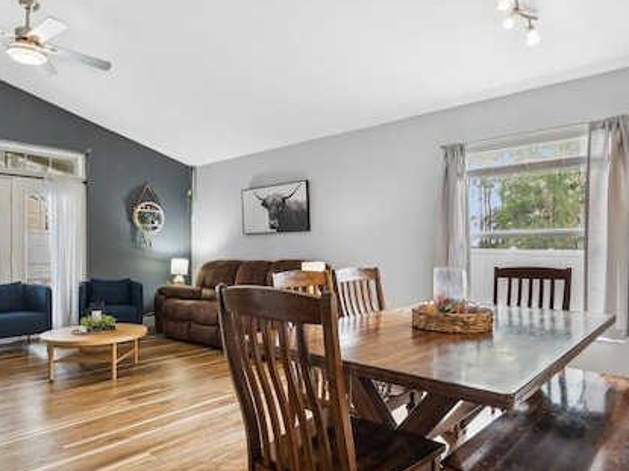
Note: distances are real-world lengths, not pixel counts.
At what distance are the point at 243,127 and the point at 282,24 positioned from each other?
1946 mm

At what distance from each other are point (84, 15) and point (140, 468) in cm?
344

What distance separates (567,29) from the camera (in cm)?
288

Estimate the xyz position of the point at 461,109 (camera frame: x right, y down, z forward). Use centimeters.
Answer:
(130, -111, 398)

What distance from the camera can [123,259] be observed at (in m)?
5.93

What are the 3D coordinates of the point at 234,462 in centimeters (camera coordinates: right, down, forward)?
(-42, 119, 221)

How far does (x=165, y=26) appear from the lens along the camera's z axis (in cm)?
352

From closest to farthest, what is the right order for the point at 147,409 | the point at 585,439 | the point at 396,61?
the point at 585,439
the point at 147,409
the point at 396,61

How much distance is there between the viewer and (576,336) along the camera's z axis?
164 cm

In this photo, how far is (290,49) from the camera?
356 cm

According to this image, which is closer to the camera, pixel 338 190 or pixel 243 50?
pixel 243 50

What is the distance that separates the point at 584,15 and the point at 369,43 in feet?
4.44

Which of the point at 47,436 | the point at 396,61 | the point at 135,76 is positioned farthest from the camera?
the point at 135,76

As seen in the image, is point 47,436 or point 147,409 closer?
point 47,436

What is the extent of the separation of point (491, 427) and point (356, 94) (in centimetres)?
322

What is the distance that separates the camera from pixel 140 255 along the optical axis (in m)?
6.09

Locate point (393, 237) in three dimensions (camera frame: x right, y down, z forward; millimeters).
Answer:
(778, 24, 4378)

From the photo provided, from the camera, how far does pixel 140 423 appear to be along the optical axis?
8.88 feet

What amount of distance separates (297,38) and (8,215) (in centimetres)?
399

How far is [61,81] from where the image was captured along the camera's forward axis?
15.6ft

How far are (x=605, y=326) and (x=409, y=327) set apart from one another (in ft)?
2.85

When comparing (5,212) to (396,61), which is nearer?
(396,61)

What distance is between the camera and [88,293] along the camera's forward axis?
5061mm
